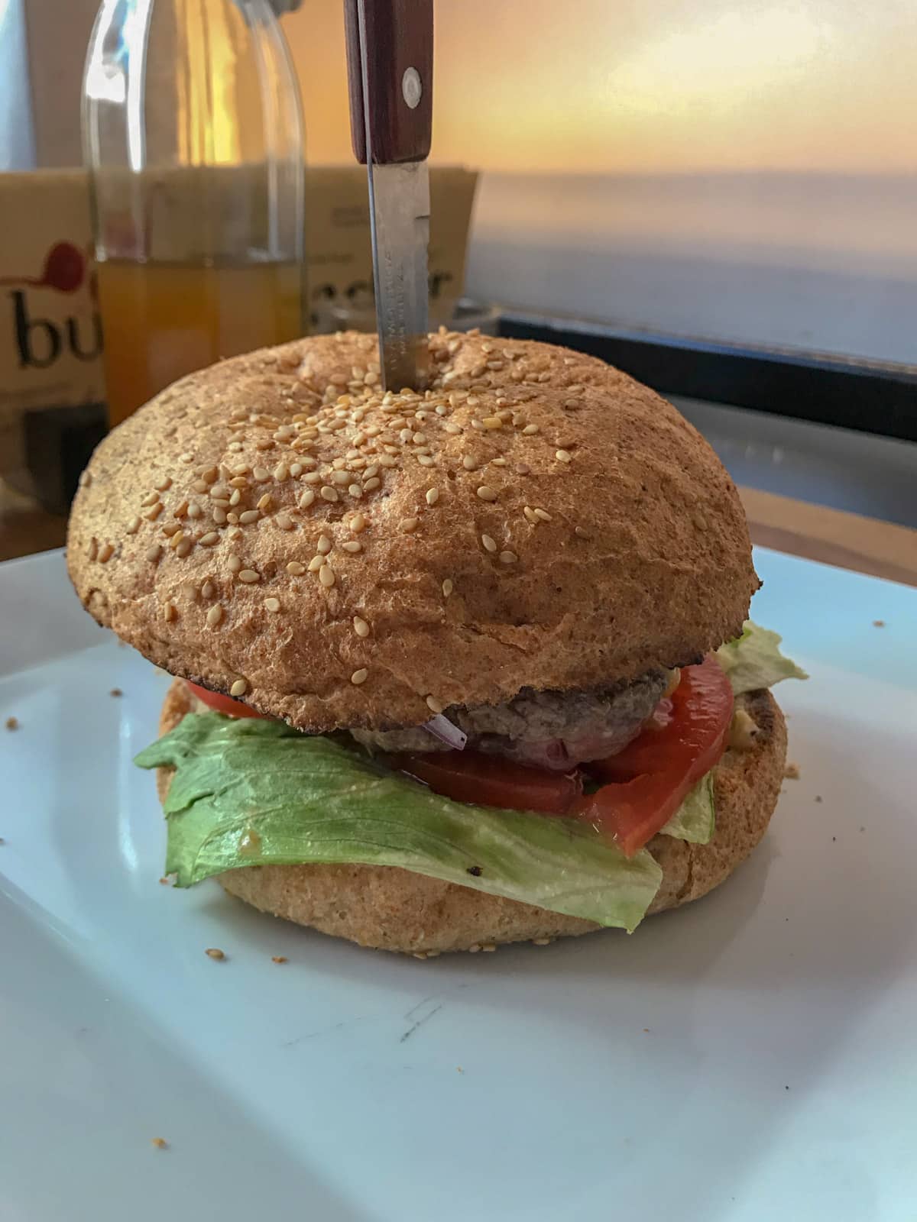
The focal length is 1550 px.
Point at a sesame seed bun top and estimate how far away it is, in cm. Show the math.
Pixel: (409, 531)
Edge pixels: (72, 531), (747, 531)
Size in pixels = 747 - 72 = 675 px
Actual size ≈ 11.1 cm
Distance = focal length · actual size / size in pixels = 1550 · 11.1 / 675 = 25.5 cm
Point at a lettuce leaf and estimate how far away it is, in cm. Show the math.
Pixel: (405, 816)
Edge pixels: (165, 806), (713, 822)
Size in pixels = √((713 - 165)² + (822 - 806)²) = 548 px
Actual size ≈ 9.3 cm
Distance = focal length · actual size / size in pixels = 1550 · 9.3 / 548 = 26.3 cm
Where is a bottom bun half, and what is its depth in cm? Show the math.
Pixel: (484, 914)
Edge pixels: (235, 895), (768, 822)
Size in pixels = √((768 - 235)² + (895 - 822)²) = 538 px
Actual size ≈ 9.1 cm
Distance = focal length · actual size / size in pixels = 1550 · 9.1 / 538 = 26.2 cm
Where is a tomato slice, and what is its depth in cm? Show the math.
Pixel: (492, 781)
Edge pixels: (389, 761), (578, 798)
Size in pixels = √((578 - 389)² + (798 - 761)²) = 193 px
Actual size ≈ 3.3 cm
Distance = focal length · actual size / size in pixels = 1550 · 3.3 / 193 = 26.5 cm
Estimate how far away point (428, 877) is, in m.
0.257
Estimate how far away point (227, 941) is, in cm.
26.7
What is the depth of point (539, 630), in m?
0.244
